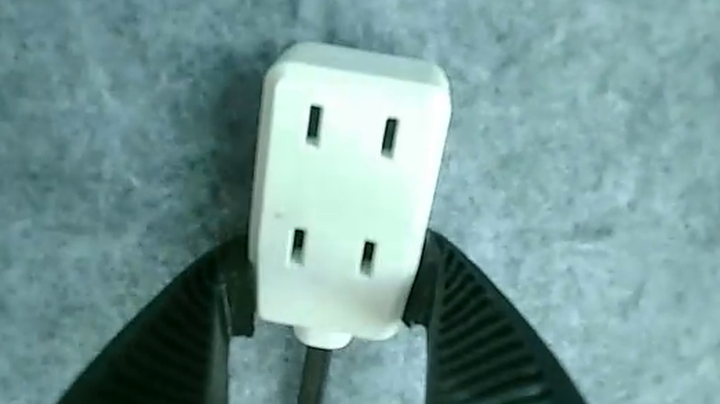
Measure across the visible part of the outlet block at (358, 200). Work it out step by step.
Real span ≈ 2.9 cm
Edges: (252, 183), (429, 213)
Span in the image = √((429 − 252)² + (213 − 183)²) = 180 px
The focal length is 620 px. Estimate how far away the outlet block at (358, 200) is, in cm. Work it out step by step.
Depth = focal length × real span ÷ span in the image = 620 × 2.9 ÷ 180 = 10.0 cm
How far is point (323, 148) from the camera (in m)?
0.097
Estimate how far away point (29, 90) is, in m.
0.107
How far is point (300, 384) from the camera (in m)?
0.134
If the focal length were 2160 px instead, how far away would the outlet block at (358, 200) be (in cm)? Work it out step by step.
Depth = focal length × real span ÷ span in the image = 2160 × 2.9 ÷ 180 = 34.8 cm
